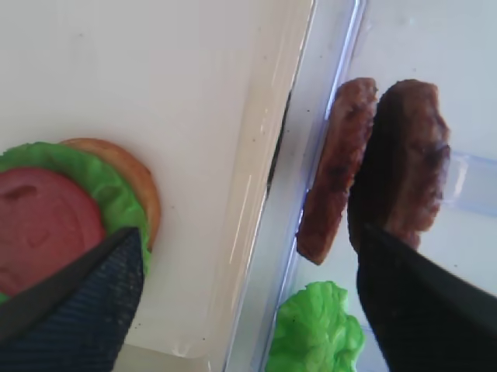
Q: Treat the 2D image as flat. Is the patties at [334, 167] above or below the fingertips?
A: Above.
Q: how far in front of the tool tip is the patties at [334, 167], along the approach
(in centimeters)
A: 2.9 centimeters.
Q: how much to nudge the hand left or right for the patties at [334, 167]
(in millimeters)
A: Right by 32 millimeters.
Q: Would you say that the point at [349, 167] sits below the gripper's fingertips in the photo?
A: No.
